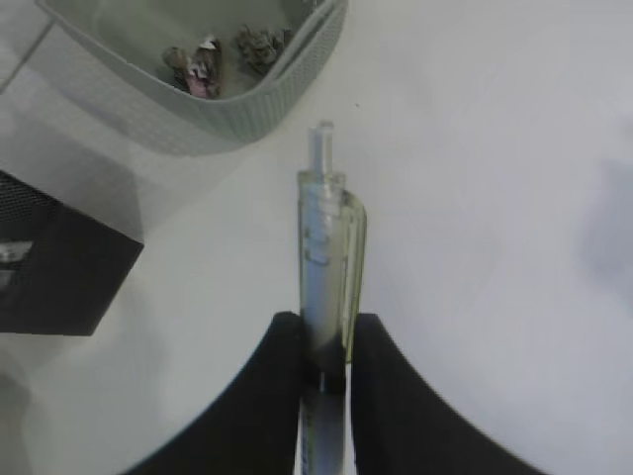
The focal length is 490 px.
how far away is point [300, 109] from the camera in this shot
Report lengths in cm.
36.9 centimetres

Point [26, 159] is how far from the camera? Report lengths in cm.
36.6 centimetres

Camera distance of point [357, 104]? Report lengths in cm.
36.8 centimetres

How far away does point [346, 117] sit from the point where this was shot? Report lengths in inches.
14.4 inches

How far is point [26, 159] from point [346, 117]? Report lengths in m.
0.241 metres

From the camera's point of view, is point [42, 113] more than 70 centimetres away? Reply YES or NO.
NO

